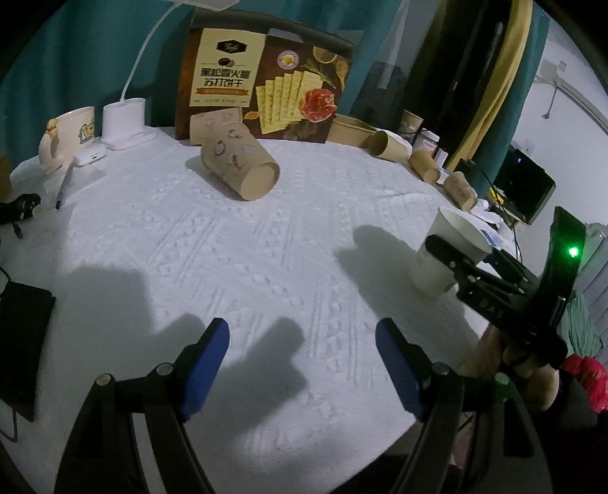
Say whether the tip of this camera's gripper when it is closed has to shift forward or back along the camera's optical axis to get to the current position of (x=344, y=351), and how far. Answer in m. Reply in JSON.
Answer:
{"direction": "forward", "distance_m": 0.036}

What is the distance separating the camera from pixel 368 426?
12.8 centimetres

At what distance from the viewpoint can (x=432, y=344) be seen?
192 mm

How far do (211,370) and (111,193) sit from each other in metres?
0.26

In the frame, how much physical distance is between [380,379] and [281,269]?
0.12 meters

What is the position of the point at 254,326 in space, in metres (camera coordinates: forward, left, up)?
(0.162, 0.034, -0.049)

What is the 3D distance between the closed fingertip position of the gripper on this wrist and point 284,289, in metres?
0.06

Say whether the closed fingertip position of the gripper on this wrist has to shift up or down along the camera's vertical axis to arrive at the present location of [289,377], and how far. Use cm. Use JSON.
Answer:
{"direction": "down", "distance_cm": 4.4}

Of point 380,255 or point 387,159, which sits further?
point 387,159

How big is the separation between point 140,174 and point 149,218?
0.356ft

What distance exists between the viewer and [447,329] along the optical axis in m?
0.21

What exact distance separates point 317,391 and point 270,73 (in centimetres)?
47.3

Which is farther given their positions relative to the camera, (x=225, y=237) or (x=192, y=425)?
(x=225, y=237)

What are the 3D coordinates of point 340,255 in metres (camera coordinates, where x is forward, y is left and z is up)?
(0.243, -0.041, 0.005)

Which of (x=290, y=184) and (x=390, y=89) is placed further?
(x=390, y=89)

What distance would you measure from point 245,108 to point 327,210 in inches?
10.62

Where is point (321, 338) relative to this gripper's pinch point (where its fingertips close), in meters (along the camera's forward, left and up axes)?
(0.040, -0.016, -0.025)

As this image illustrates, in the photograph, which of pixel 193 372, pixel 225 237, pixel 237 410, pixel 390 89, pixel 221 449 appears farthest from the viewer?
pixel 390 89

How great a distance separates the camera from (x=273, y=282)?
194 millimetres

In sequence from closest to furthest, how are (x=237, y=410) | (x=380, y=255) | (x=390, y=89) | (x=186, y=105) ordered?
(x=237, y=410) → (x=380, y=255) → (x=186, y=105) → (x=390, y=89)

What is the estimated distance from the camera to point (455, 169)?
1.995 feet

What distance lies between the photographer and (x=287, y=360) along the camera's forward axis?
0.495 ft

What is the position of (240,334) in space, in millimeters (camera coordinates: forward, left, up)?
(155, 43, -52)

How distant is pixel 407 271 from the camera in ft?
0.84

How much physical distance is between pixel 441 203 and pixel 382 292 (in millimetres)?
385

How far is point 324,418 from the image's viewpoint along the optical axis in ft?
0.42

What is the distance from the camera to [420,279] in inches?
8.92
